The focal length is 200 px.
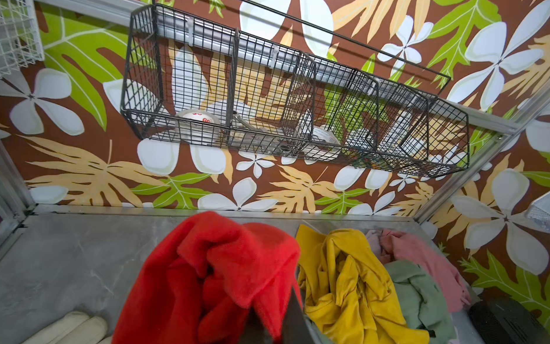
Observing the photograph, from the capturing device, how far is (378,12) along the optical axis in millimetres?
341

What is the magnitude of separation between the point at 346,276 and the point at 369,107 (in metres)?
0.343

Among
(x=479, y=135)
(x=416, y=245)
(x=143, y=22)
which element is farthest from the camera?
(x=479, y=135)

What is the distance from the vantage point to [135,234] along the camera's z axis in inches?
17.14

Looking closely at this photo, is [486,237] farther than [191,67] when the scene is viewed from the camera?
Yes

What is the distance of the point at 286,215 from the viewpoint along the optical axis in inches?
24.60

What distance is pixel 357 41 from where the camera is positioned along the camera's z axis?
0.362 meters

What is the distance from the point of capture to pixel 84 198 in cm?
46.1

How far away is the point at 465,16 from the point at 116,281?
80.2cm

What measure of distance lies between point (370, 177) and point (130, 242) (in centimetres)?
64.9

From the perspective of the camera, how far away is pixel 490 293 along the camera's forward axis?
1.995 feet

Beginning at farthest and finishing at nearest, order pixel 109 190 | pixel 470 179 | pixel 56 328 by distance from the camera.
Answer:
pixel 470 179
pixel 109 190
pixel 56 328

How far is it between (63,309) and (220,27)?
1.594ft

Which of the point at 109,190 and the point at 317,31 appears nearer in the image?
the point at 317,31

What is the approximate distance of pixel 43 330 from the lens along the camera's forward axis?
285 mm

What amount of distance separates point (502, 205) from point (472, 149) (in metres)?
0.174

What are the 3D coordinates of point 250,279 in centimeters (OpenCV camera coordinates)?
(-0.8, 3.4, 6.6)

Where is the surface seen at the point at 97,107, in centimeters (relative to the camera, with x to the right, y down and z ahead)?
(-32.0, -10.9, 35.1)

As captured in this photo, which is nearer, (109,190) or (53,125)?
(53,125)

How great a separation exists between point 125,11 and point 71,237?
1.345 ft

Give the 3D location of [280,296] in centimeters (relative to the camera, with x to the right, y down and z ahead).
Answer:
(0.2, 4.0, 6.9)

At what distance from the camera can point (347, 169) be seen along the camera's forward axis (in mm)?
575

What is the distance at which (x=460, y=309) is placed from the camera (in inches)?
19.44
